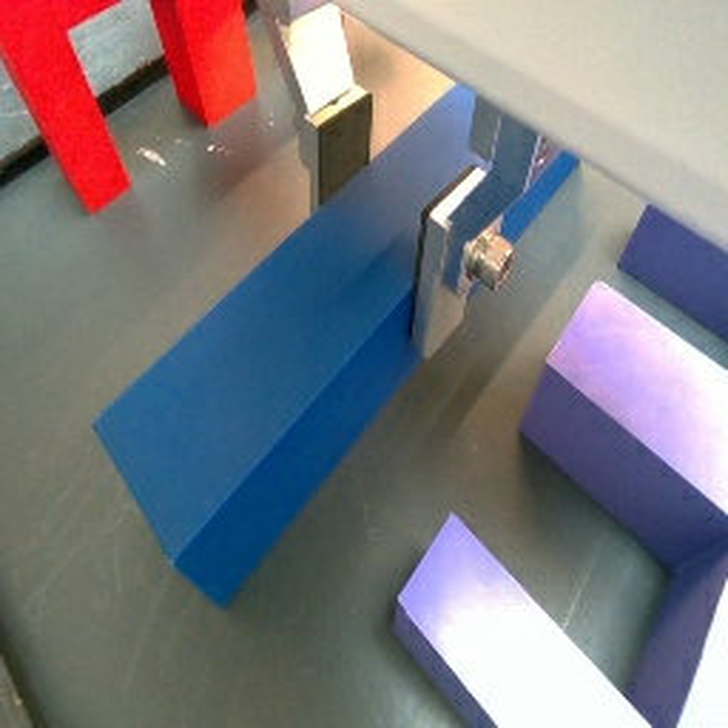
Input: Which sits in front relative to the camera, the point at (487, 240) or the point at (715, 277)? Use a full sentence.
Output: Comparing the point at (487, 240) with the point at (715, 277), the nearer to the camera is the point at (487, 240).
Input: What's nearer the camera in this picture, the point at (499, 482) or the point at (445, 700)? Use a full sentence.
Output: The point at (499, 482) and the point at (445, 700) differ in depth, and the closer of them is the point at (445, 700).
Input: I need to know if the point at (89, 476) is closer than 80 mm to the camera. (Y/N)
Output: N
Input: distance from camera to the point at (203, 81)? Use a full sentence.
Output: Seen from the camera, the point at (203, 81) lies at a depth of 206 mm.
Input: Tell me the distance from the viewpoint to the point at (237, 359). Use a full sentence.
Output: The camera is separated from the point at (237, 359) by 131 mm.
Input: Distance between the point at (715, 277) and the point at (89, 476) please
Use a full sentence.
Output: The Euclidean distance from the point at (715, 277) to the point at (89, 476) measures 216 mm.
